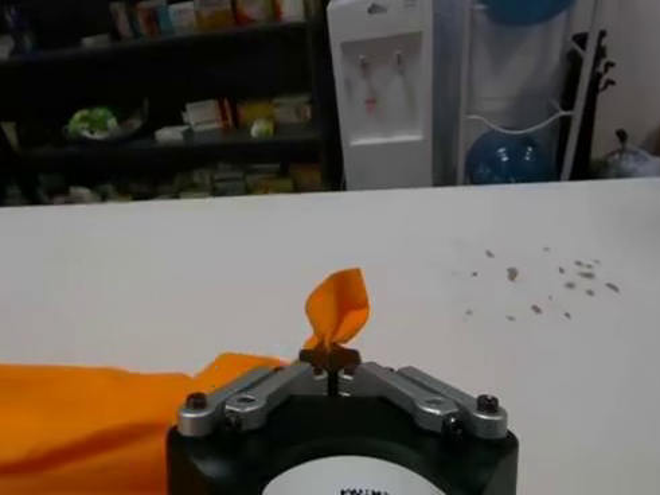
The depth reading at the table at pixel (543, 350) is one foot.
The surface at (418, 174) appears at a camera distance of five feet.
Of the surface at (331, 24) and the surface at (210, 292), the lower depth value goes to the surface at (210, 292).
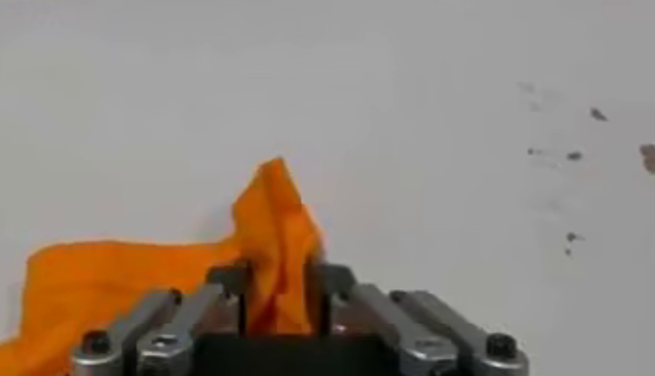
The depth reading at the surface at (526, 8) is one foot.
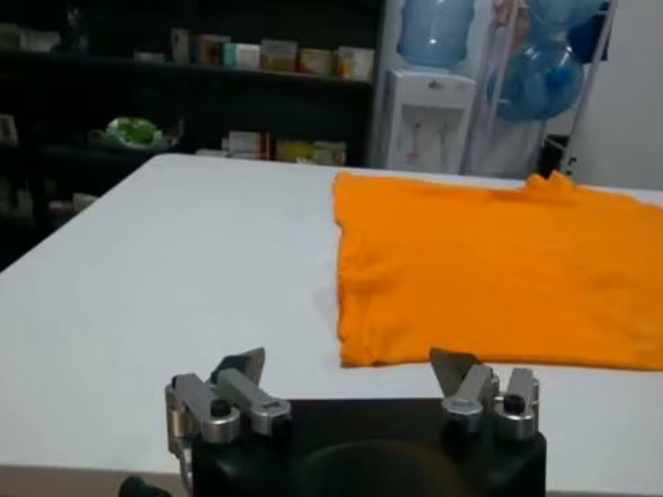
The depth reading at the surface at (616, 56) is six feet.
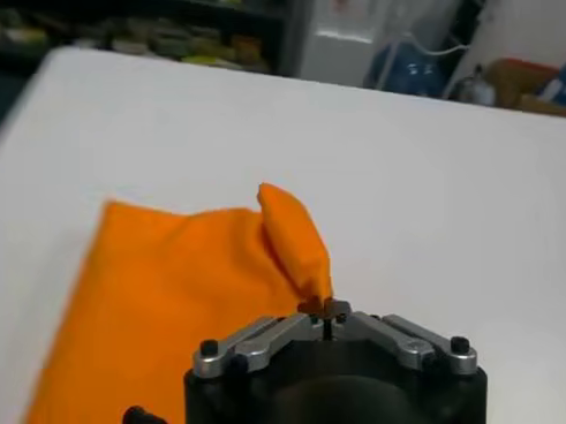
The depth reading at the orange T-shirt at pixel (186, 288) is one foot.
